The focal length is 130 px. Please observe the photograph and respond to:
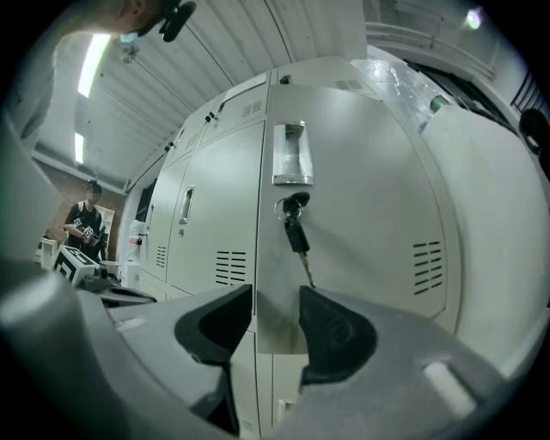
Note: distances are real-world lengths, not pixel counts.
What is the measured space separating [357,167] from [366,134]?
0.083 m

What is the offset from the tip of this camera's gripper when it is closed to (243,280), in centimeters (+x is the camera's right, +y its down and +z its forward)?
(-4.7, 4.8, 9.5)

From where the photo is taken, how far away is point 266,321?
17.1 centimetres

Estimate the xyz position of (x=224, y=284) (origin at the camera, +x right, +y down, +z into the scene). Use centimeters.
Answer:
(-9.3, 11.8, 21.3)

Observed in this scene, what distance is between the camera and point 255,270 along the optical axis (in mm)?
199

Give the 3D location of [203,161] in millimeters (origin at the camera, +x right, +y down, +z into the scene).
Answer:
(-220, -180, 343)

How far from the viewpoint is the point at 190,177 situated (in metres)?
0.347

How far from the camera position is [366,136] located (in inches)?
7.30

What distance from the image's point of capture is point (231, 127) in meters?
0.339

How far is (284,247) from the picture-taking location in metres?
0.193

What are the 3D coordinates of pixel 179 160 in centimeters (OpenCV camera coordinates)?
(-39.4, -24.5, 42.9)

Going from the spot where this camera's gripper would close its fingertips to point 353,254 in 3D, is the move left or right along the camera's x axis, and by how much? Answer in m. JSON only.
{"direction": "right", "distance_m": 0.112}

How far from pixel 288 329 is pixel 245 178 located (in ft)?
0.918

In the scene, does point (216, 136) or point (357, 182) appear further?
point (216, 136)

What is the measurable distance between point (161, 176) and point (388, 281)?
0.812 metres

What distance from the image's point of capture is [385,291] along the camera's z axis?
12.7 cm

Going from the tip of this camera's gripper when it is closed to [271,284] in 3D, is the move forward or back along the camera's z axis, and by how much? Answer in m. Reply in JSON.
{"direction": "forward", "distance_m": 0.079}

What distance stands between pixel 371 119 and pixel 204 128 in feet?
1.871

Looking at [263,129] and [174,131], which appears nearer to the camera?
[263,129]

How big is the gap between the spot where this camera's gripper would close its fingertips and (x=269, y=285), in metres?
0.092

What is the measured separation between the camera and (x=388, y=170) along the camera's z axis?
16.0cm

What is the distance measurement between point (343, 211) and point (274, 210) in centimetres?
10.7

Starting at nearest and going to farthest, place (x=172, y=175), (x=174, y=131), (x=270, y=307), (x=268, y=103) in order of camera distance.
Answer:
(x=270, y=307) → (x=268, y=103) → (x=172, y=175) → (x=174, y=131)

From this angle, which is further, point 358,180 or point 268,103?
point 268,103

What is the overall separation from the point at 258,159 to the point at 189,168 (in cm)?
27.5

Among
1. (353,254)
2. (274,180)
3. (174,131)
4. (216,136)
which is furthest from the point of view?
(174,131)

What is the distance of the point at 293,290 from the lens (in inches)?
6.76
